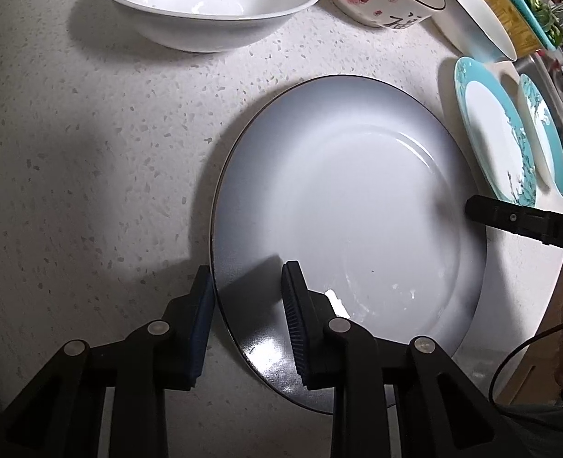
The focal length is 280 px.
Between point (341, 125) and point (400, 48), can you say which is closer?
point (341, 125)

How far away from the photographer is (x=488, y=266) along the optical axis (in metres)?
0.225

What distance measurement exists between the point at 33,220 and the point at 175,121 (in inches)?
3.58

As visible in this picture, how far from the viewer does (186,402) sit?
0.400 ft

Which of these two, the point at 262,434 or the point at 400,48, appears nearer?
the point at 262,434

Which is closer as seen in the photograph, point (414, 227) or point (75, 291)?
point (75, 291)

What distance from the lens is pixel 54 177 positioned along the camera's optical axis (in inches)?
4.20

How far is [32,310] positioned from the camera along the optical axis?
0.099 metres

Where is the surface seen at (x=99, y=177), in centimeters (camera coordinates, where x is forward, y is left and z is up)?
(11.6, 8.7, 2.3)

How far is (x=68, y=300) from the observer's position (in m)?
0.107

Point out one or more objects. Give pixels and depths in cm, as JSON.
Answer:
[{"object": "grey plate", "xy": [350, 218], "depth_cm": 15.0}, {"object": "speckled white counter", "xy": [27, 126], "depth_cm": 10.0}]

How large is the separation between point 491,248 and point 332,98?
0.713 ft

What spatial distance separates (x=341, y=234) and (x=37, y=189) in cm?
15.9

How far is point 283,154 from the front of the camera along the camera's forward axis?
13.5cm

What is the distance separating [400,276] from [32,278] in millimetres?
199

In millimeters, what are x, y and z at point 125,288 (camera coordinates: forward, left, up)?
(118, 72, -30)

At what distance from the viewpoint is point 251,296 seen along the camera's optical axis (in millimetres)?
119

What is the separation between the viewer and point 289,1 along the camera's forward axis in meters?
0.129
